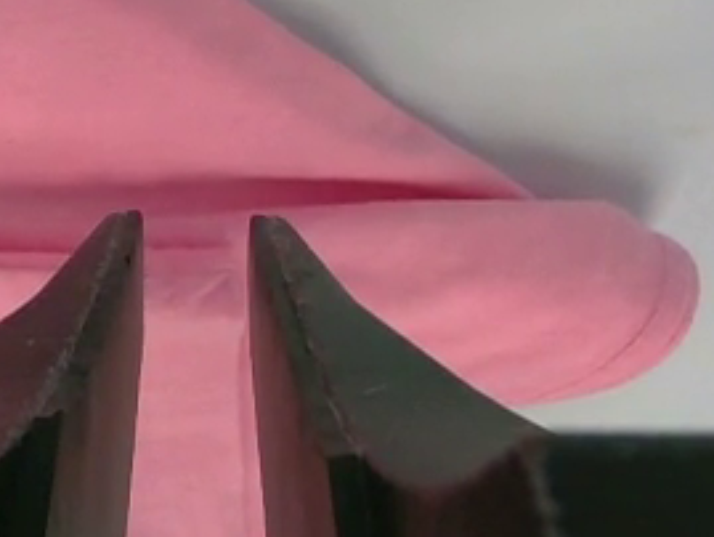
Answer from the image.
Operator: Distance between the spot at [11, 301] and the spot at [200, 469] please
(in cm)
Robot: 8.5 centimetres
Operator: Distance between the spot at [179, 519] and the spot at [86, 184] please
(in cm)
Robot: 11.1 centimetres
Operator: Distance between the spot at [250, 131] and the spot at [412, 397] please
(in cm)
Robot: 14.7 centimetres
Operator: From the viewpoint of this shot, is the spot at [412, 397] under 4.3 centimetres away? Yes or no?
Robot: no
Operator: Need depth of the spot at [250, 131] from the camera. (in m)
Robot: 0.224 metres
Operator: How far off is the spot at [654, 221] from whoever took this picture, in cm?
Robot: 30.1 centimetres
